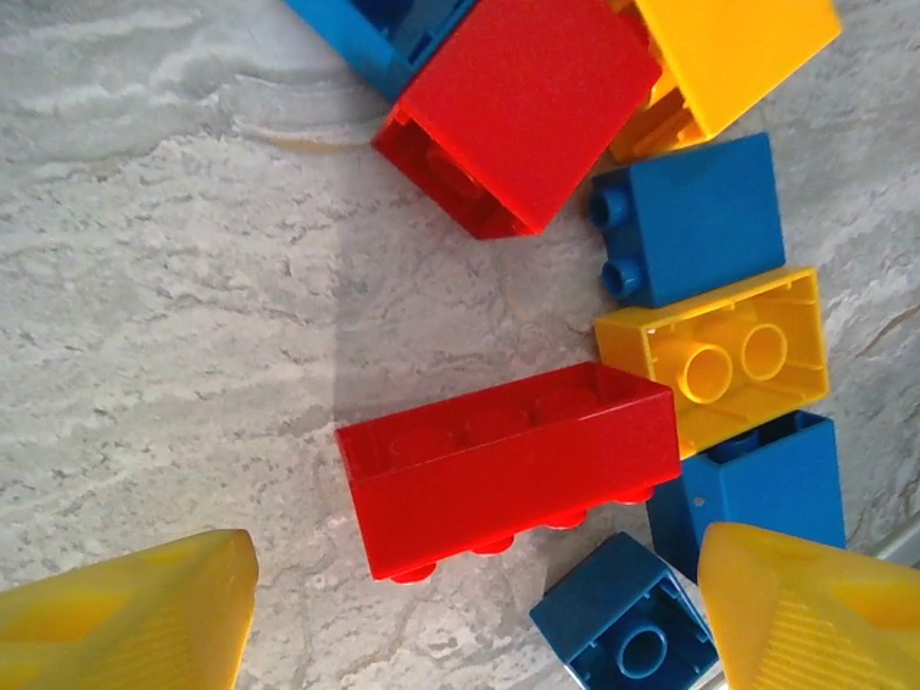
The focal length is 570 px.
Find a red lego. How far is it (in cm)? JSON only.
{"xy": [454, 475], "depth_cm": 9.6}
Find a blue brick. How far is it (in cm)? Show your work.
Location: (687, 222)
Opposite edges: (607, 245), (777, 202)
Size in pixels = sqrt((777 - 607)^2 + (245 - 202)^2) = 175 px
True size ≈ 4.1 cm
Distance from the camera = focal length * true size / size in pixels = 570 * 4.1 / 175 = 13.4 cm
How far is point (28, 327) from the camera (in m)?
0.102
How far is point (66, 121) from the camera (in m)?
0.099
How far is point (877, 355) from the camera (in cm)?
16.8
